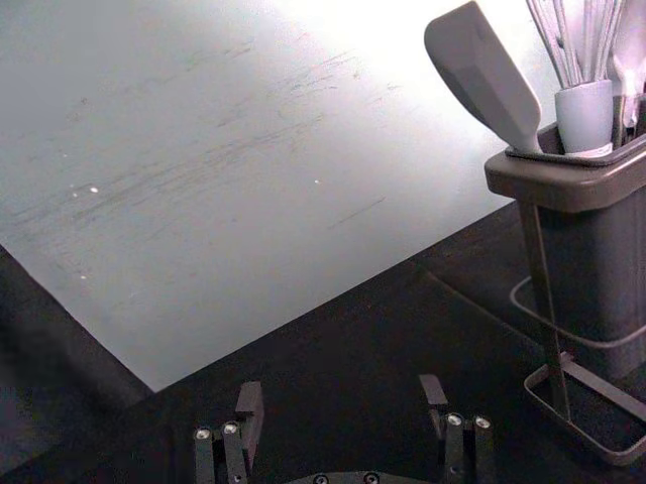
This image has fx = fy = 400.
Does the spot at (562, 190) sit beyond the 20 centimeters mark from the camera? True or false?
False.
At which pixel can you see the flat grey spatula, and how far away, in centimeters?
(485, 79), 14.8 centimeters
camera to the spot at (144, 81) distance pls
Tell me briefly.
The camera is 57.1 centimeters from the spot at (144, 81).
